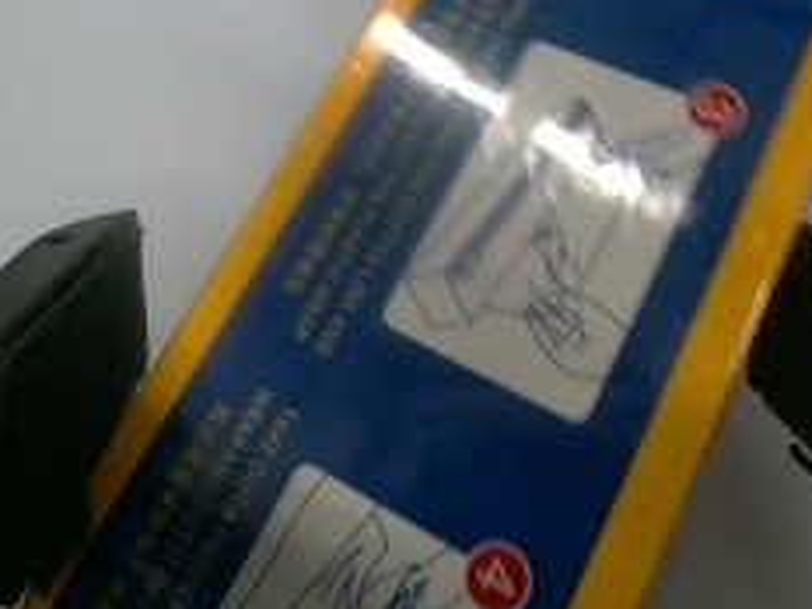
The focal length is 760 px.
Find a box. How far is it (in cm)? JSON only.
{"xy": [407, 449], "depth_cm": 7.7}
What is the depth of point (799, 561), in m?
0.115
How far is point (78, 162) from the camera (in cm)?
15.4
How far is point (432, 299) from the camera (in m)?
0.095
